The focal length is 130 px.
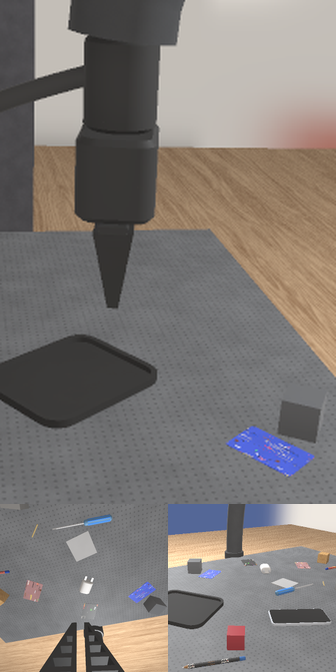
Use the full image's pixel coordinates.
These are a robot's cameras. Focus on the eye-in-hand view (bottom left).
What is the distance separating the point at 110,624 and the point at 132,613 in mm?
106

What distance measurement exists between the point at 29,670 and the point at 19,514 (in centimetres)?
268.3

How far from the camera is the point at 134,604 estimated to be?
50.0cm

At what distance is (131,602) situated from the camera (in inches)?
19.44

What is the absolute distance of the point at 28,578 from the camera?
1.353ft

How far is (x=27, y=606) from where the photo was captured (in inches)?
19.08

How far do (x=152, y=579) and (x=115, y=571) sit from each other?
13.5cm

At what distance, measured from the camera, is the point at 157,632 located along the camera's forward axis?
1782 millimetres

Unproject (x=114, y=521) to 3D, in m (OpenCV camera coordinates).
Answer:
(0.079, -0.175, 0.322)

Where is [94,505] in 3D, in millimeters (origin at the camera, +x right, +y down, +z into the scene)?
(24, -203, 299)

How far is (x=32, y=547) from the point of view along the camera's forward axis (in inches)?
13.89

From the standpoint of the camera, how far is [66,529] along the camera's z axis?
1.074 ft

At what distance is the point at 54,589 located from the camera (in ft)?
1.451

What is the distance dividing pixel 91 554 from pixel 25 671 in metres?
2.717
